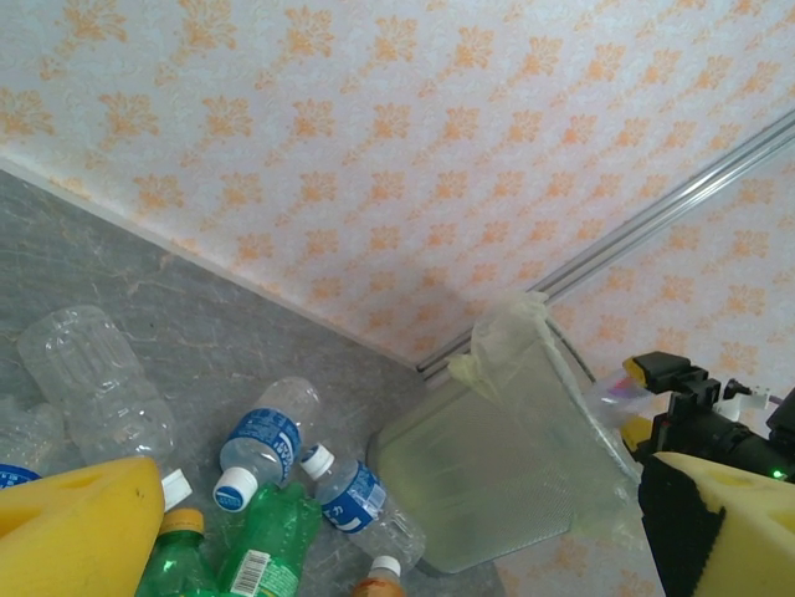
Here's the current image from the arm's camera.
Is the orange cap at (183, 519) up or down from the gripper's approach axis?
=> In the tool frame, pointing straight at the orange cap at (183, 519) requires the gripper to move down.
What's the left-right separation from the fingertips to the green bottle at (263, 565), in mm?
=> Lining my fingers up with the green bottle at (263, 565) takes a sideways move of 97 mm to the left.
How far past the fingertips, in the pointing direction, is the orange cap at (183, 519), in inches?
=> Depth-wise, along the approach, the orange cap at (183, 519) lies in front of the fingers by 6.7 in.
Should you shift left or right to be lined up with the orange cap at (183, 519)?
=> Relative to my fingers, the orange cap at (183, 519) is on my left.
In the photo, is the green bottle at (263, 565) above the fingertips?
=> No.
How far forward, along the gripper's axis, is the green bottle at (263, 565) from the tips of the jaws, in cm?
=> Only counting the approach direction, the green bottle at (263, 565) is forward of the fingertip plane by 16.4 cm.
